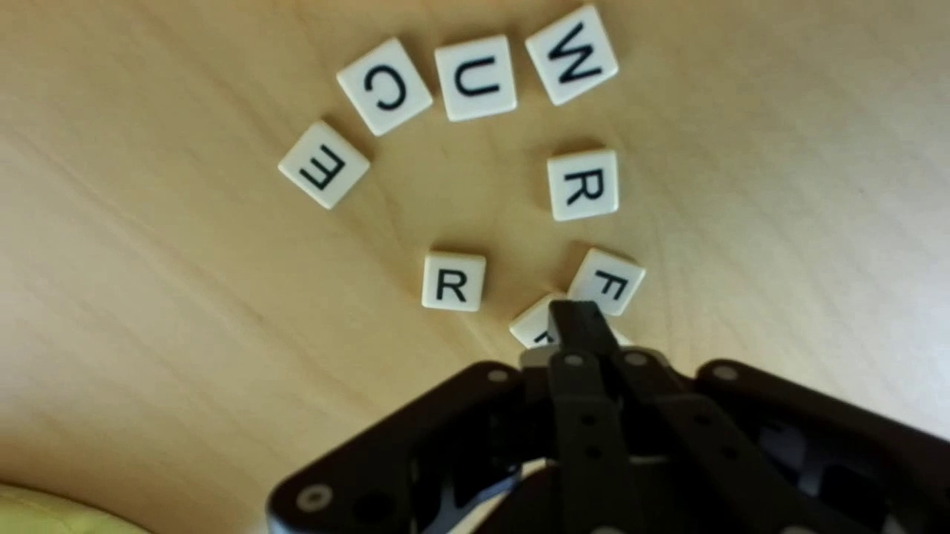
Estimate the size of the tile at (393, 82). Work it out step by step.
Physical size ≈ 1.9 cm
Endpoints: (355, 106), (415, 69)
Apparent size = √((415 − 355)² + (106 − 69)²) = 70 px
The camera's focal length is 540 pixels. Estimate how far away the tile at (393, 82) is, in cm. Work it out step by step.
Depth = focal length × physical size / apparent size = 540 × 1.9 / 70 = 14.7 cm
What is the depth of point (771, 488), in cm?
7.8
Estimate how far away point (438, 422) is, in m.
0.104
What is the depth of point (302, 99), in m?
0.146
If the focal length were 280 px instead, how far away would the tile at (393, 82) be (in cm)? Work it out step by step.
Depth = focal length × physical size / apparent size = 280 × 1.9 / 70 = 7.6 cm
